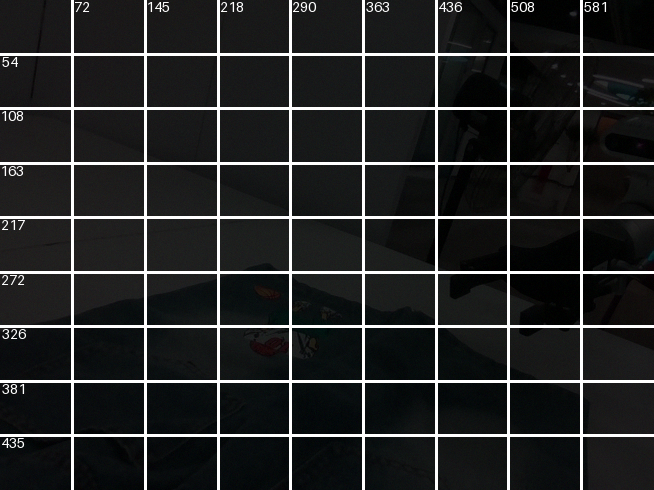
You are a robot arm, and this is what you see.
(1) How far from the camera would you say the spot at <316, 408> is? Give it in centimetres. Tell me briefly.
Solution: Approximately 39.2 cm.
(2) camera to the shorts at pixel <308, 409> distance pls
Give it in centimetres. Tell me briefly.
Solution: 38.8 cm from the camera.
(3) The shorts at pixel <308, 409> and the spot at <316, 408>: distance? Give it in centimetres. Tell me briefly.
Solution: roughly 0.7 cm
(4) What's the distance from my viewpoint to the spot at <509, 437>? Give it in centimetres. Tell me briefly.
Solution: Roughly 46.0 cm from the viewpoint.
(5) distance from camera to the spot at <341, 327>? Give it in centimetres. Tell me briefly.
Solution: It's 57.9 cm away.
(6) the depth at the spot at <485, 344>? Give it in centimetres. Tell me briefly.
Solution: Around 64.3 cm.
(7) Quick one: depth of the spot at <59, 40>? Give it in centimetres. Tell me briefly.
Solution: Roughly 121.8 cm from the viewpoint.
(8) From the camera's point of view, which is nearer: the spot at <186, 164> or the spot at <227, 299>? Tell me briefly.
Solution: The spot at <227, 299>, it seems.
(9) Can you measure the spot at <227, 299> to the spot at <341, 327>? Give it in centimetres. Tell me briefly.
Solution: ~10.9 cm
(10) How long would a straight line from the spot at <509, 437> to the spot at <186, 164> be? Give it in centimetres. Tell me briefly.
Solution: I get 84.5 cm.
